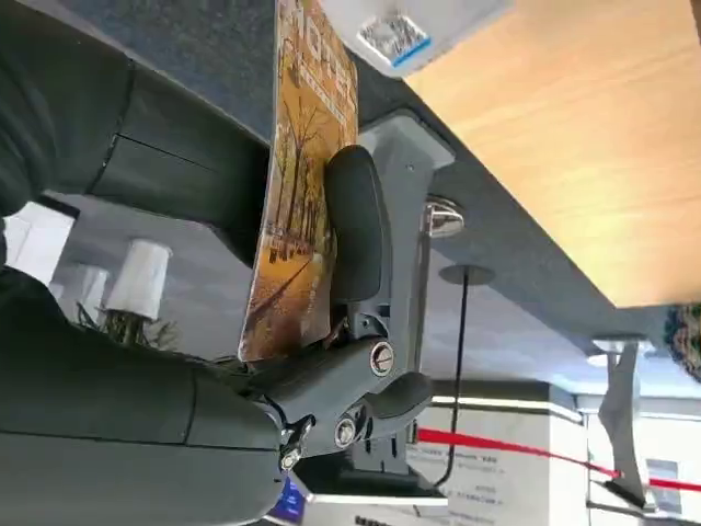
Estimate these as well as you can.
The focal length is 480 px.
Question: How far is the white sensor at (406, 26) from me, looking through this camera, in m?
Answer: 0.181 metres or so.

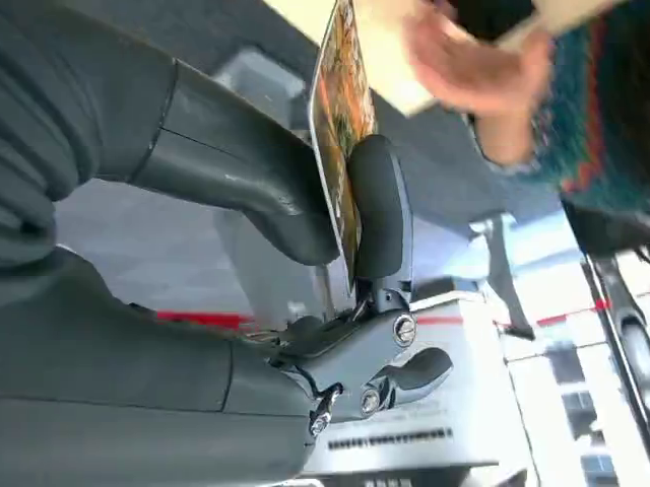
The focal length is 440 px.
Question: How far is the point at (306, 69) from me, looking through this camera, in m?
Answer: 1.654 metres or so.

